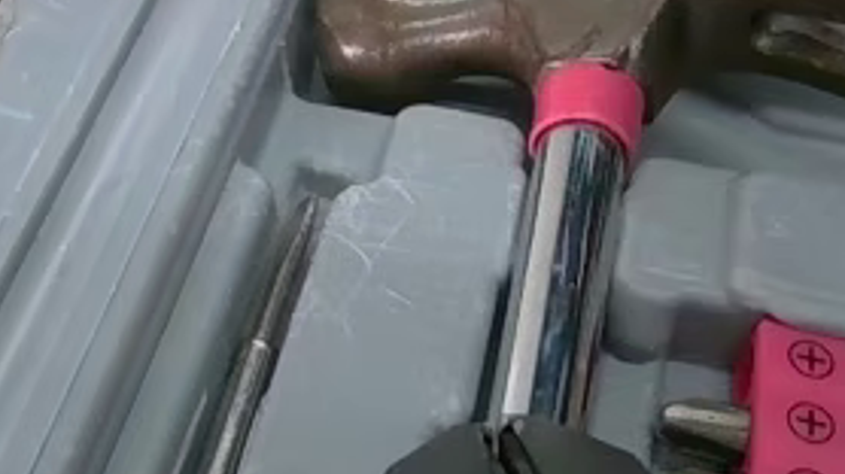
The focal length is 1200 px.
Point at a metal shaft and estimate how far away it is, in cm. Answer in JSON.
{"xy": [563, 256], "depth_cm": 12.9}
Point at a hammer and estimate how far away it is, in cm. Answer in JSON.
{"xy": [603, 13], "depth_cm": 14.5}
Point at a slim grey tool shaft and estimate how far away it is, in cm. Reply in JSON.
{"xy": [250, 375], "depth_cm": 12.3}
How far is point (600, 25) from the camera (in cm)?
14.4
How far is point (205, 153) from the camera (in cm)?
13.3
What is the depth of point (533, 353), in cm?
12.2
